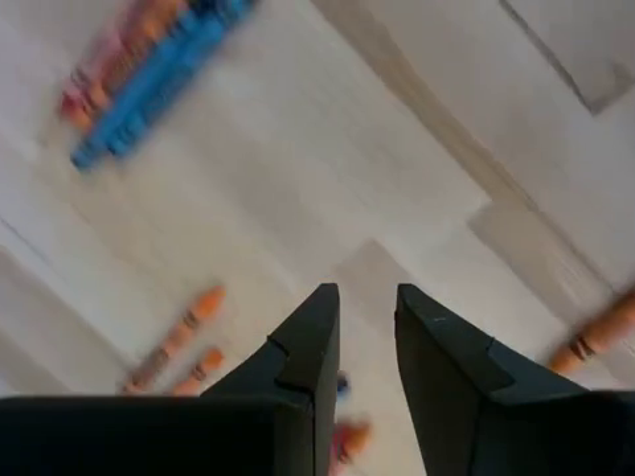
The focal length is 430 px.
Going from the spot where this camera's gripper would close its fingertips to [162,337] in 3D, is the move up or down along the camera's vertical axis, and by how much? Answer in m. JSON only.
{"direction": "down", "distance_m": 0.030}

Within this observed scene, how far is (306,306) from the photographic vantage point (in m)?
0.091

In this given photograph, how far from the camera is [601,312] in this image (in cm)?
16.5

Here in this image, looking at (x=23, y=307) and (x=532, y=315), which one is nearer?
(x=532, y=315)

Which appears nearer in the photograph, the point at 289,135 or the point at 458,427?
the point at 458,427

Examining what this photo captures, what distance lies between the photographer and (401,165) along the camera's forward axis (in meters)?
0.161

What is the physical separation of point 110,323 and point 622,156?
0.229 m

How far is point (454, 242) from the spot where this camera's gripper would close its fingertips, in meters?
0.072

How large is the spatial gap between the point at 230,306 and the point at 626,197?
0.163 metres

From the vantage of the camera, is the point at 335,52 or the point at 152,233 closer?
the point at 335,52

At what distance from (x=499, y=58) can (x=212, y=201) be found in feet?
0.396

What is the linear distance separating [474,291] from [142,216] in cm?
14.4

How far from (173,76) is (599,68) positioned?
0.148m

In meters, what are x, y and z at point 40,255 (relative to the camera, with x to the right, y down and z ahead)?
(-0.130, 0.008, 0.206)

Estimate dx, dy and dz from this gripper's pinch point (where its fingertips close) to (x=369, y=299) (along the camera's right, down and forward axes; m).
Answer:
(0.007, 0.008, 0.073)

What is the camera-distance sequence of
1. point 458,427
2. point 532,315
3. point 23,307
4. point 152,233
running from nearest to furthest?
point 458,427 → point 532,315 → point 152,233 → point 23,307

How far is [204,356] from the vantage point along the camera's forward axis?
0.681 feet

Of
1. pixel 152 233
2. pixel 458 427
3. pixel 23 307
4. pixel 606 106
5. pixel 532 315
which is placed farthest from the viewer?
pixel 23 307

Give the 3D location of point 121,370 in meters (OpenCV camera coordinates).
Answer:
(-0.099, 0.067, 0.222)

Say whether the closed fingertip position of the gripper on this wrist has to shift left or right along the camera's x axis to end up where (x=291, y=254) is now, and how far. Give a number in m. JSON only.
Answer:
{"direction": "left", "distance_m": 0.026}

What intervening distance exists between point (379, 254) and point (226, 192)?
0.220 feet

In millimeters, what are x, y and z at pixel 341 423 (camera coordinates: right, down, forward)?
(12, 89, 207)

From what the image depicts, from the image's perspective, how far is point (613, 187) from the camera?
14.9 cm

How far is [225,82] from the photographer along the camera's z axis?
0.163m

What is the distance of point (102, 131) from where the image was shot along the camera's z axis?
172 millimetres

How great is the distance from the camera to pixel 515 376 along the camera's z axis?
62 millimetres

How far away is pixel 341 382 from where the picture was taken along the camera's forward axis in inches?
7.82
